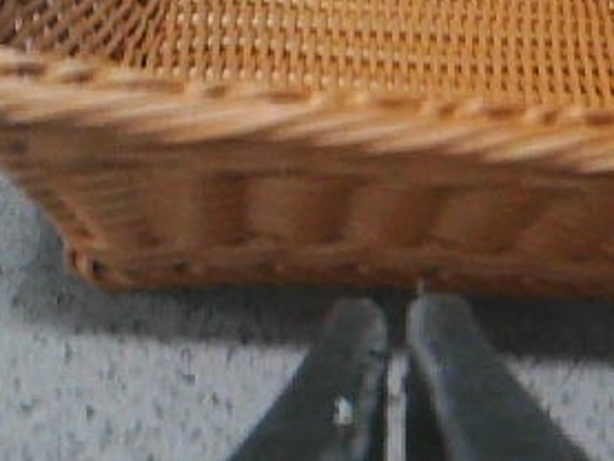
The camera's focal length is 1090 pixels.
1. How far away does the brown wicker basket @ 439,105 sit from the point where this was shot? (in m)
0.214 m.
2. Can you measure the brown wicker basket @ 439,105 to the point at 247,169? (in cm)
4.1 cm.
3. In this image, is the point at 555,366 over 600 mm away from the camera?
No.
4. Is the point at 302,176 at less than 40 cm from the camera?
Yes.
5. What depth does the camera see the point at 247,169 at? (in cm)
22.1 cm.
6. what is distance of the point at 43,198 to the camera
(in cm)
24.9 cm.
